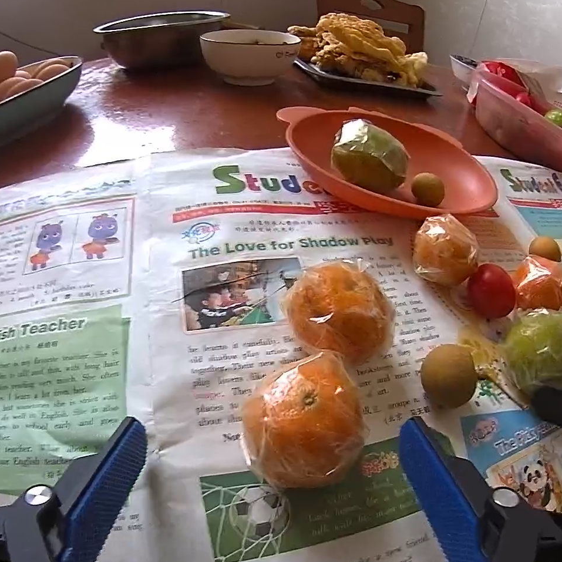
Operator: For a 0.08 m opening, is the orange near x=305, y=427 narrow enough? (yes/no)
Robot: Yes
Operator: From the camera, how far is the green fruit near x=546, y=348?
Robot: 0.128 m
